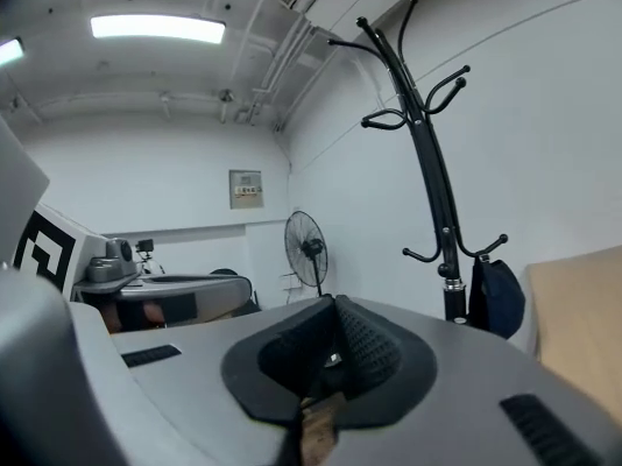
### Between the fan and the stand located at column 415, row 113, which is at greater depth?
fan

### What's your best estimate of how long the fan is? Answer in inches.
34.6

